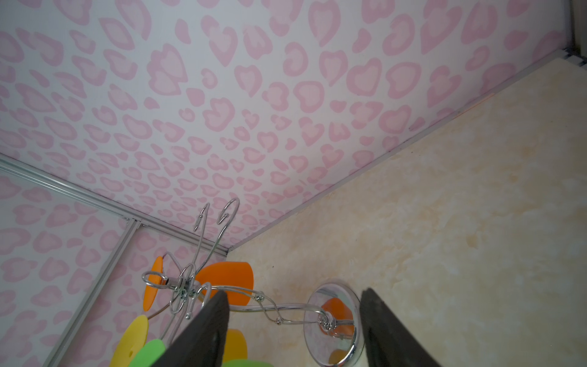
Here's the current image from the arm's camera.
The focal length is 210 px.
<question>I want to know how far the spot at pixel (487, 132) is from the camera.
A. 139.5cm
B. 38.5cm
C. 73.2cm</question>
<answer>B</answer>
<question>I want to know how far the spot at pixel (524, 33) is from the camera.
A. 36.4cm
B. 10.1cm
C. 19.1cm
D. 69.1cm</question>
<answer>A</answer>
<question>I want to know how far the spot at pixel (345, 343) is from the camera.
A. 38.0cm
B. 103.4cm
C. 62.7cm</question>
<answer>A</answer>
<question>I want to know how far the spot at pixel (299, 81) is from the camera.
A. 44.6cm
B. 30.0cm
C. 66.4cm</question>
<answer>A</answer>
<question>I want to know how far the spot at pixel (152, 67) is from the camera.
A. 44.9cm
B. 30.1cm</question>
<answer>A</answer>
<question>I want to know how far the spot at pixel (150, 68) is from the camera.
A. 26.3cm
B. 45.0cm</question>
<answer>B</answer>
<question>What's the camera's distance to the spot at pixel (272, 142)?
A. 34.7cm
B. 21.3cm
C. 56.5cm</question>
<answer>C</answer>
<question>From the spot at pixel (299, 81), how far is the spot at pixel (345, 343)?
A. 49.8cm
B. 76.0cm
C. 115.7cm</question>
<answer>A</answer>
